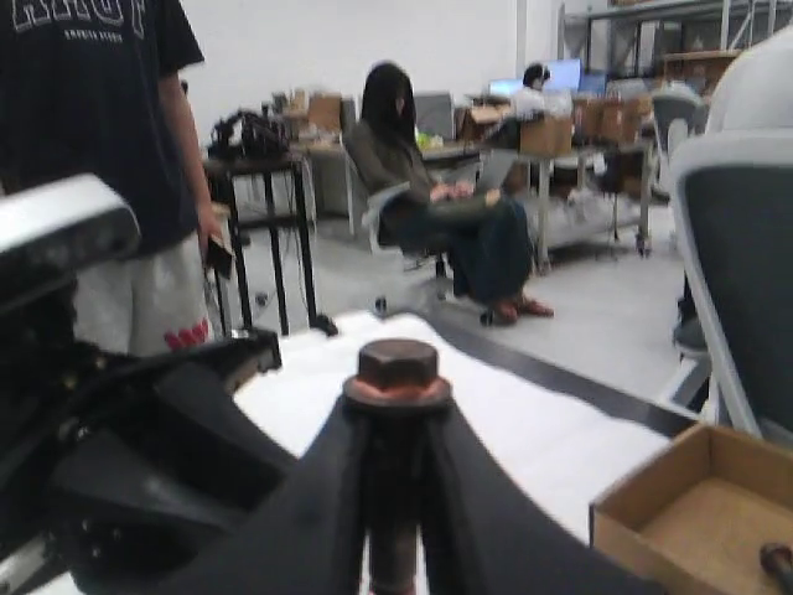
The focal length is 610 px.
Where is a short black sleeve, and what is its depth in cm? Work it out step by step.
Location: (177, 46)
Edges: (157, 39), (193, 35)
Size in pixels = sqrt((193 - 157)**2 + (39 - 35)**2) = 36 px
Real size ~ 7.5 cm
Depth = focal length * real size / size in pixels = 610 * 7.5 / 36 = 127.1 cm
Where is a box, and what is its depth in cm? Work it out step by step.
Location: (547, 136)
Edges: (521, 136), (571, 136)
Size in pixels = 571 - 521 = 50 px
Real size ~ 29.3 cm
Depth = focal length * real size / size in pixels = 610 * 29.3 / 50 = 357.5 cm
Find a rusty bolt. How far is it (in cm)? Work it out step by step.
Location: (392, 362)
Edges: (358, 365), (438, 365)
Size in pixels = 438 - 358 = 80 px
Real size ~ 1.5 cm
Depth = focal length * real size / size in pixels = 610 * 1.5 / 80 = 11.4 cm
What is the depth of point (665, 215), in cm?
478.3
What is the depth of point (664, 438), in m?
0.55
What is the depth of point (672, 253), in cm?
406.9
